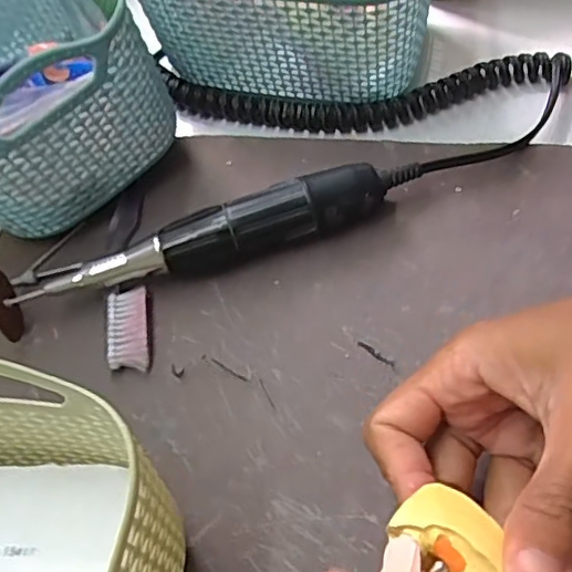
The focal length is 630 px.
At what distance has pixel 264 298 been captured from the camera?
30.1cm

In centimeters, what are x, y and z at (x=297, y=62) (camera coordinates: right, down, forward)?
(0.6, -12.2, 33.3)

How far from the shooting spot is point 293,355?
284 mm

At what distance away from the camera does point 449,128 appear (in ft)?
1.116

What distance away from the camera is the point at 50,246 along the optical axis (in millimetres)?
333

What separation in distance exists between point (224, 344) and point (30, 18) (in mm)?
254

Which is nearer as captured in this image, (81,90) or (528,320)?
(528,320)

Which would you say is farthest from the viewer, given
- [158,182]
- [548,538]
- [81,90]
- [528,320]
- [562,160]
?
[158,182]

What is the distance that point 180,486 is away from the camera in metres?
0.265

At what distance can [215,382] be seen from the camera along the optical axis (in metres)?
0.284

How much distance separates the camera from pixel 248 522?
254mm

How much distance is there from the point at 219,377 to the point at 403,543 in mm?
128

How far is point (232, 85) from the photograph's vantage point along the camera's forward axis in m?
0.367

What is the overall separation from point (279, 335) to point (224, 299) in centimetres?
3.3

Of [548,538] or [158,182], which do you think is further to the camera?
[158,182]

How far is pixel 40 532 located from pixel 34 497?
0.013m

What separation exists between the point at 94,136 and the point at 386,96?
0.156 metres

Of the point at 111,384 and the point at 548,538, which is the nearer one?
the point at 548,538

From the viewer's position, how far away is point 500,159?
12.42 inches

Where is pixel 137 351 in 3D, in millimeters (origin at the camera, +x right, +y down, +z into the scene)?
(-62, 26, 288)

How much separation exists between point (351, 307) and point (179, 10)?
0.589 ft

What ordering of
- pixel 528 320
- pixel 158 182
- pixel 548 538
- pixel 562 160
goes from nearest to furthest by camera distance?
pixel 548 538
pixel 528 320
pixel 562 160
pixel 158 182

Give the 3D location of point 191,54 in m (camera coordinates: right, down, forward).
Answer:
(-0.053, -0.132, 0.355)
